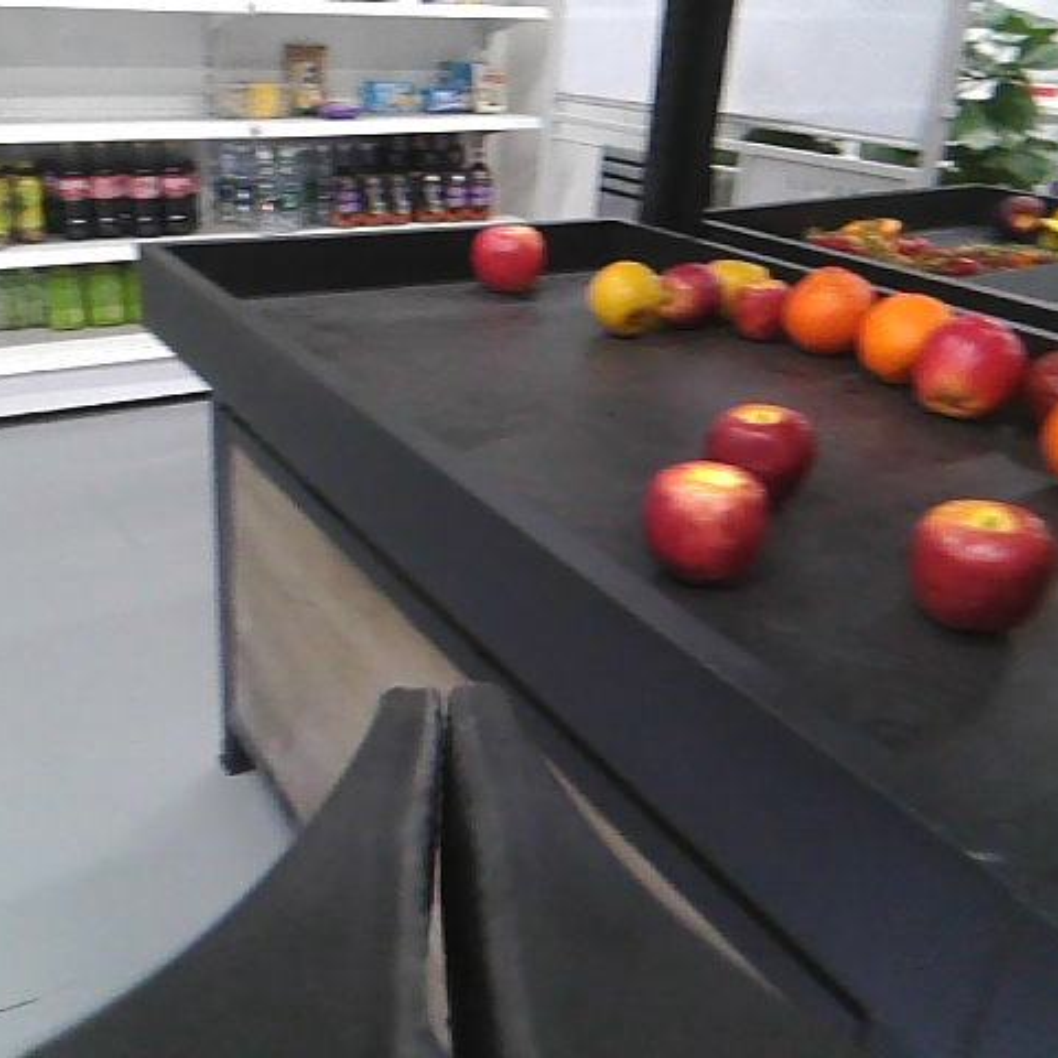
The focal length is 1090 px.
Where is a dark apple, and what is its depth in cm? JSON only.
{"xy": [984, 552], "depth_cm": 64.5}
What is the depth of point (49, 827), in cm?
149.3
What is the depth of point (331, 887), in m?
0.077
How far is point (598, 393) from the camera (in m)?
1.088
